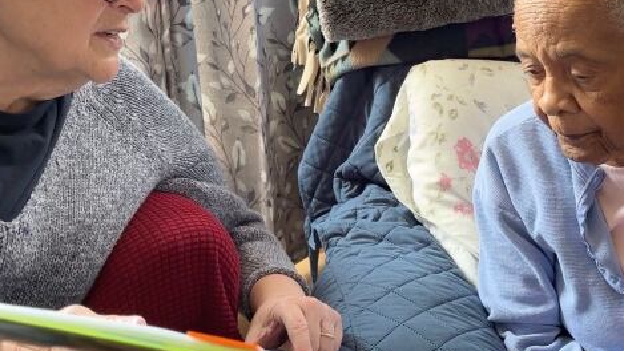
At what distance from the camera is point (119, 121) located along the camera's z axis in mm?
1379

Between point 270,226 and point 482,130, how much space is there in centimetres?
83

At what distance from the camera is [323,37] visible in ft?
6.02

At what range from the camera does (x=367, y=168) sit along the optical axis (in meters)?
1.76

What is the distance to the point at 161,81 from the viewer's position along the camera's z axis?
2086 mm

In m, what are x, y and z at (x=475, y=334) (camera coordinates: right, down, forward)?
(0.23, 0.23, 1.27)

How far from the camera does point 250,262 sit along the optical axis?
1.39 m

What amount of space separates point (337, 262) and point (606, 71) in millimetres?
632

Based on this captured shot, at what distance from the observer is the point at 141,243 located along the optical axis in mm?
1326

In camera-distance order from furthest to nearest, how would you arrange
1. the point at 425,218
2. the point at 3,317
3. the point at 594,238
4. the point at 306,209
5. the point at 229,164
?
the point at 229,164, the point at 306,209, the point at 425,218, the point at 594,238, the point at 3,317

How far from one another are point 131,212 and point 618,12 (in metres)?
0.75

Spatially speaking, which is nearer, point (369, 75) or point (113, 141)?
point (113, 141)

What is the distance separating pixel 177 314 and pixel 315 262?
0.54 metres

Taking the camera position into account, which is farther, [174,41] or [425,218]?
[174,41]

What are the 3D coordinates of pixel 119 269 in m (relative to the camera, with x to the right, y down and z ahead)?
(-0.28, 0.14, 1.32)

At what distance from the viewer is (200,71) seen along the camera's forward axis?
2163 mm

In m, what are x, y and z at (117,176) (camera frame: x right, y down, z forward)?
(-0.28, 0.00, 1.34)

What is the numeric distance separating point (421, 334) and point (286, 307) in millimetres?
193

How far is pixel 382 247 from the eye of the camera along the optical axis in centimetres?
156

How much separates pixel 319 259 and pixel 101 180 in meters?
0.83

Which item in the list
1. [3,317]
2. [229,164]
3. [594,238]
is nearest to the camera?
[3,317]

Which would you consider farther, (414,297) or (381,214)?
(381,214)

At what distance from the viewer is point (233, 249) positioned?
1360mm
